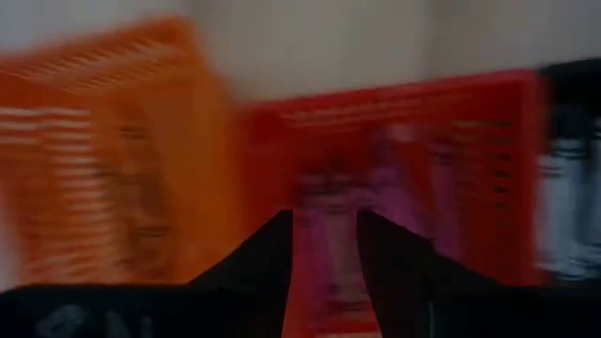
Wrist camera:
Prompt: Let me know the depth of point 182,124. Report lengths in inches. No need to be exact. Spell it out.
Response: Seven inches.

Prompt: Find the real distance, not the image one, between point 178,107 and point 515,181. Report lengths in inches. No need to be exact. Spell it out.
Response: Seven inches.

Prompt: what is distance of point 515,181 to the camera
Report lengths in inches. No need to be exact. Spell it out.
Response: Five inches.

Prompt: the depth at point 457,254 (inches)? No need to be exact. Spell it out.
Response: Seven inches.

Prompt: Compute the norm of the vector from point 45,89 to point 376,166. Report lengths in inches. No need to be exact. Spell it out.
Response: Seven inches.

